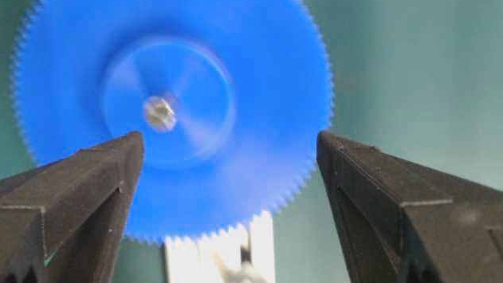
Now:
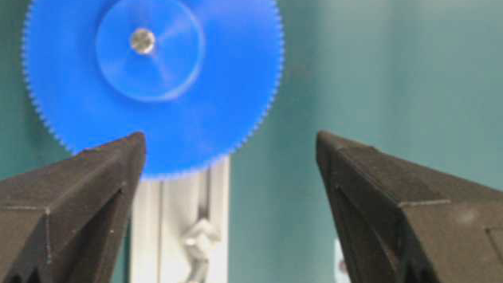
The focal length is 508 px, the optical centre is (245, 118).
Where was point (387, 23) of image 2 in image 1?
[452, 19]
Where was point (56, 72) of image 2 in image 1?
[64, 137]
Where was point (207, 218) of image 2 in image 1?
[250, 262]
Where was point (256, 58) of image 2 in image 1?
[297, 107]
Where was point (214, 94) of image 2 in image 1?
[249, 151]
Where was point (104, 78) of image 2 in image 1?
hidden
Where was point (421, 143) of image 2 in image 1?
[486, 157]
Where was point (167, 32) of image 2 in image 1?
[187, 90]
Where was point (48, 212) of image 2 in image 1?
on the gripper
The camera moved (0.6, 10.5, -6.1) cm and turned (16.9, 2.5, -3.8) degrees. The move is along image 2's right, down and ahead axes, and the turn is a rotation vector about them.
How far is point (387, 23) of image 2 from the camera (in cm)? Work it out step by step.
In image 1: (452, 19)
Lens distortion: small
Corrected for the turn = (452, 19) rotated by (-16.9, -2.5, 3.8) degrees = (426, 183)
Shift in y = 183 − 23 = 160 px
Pixels from centre = 183 − 118 = 65 px
Depth = (focal length × move down − pixels from centre × move ahead) / shift = (508 × 10.5 − 65 × (-6.1)) / 160 = (5334 − (-396.5)) / 160 = 5730.5 / 160 = 35.8 cm
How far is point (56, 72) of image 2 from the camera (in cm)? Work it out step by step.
In image 1: (64, 137)
Lens distortion: small
Corrected for the turn = (64, 137) rotated by (-16.9, -2.5, 3.8) degrees = (22, 281)
Shift in y = 281 − 72 = 209 px
Pixels from centre = 281 − 118 = 163 px
Depth = (focal length × move down − pixels from centre × move ahead) / shift = (508 × 10.5 − 163 × (-6.1)) / 209 = (5334 − (-994.3)) / 209 = 6328.3 / 209 = 30.3 cm
